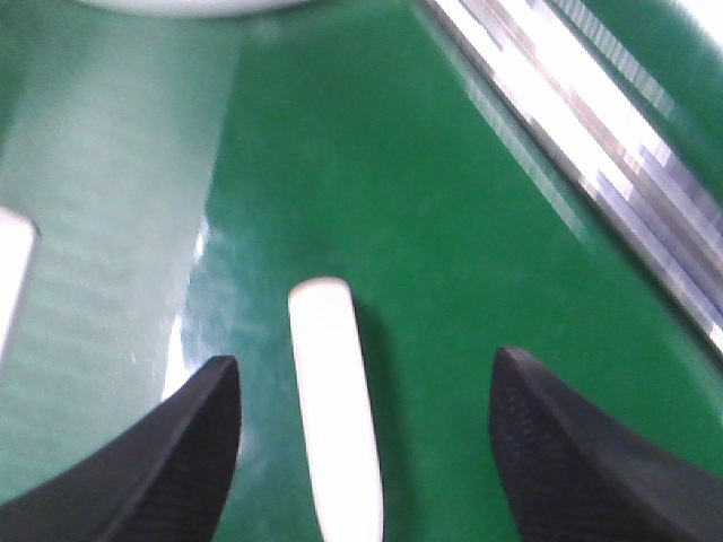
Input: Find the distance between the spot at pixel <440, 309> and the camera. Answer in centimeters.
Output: Its depth is about 38.6 centimeters.
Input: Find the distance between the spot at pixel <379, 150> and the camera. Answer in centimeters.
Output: Its depth is about 42.4 centimeters.
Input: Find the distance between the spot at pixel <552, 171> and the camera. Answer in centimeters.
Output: Its depth is about 41.6 centimeters.
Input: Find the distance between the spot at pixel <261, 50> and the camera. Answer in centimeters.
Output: Its depth is about 45.0 centimeters.
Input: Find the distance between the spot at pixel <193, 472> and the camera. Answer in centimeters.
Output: Its depth is about 9.0 centimeters.
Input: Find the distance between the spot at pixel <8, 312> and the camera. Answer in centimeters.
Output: Its depth is about 38.8 centimeters.
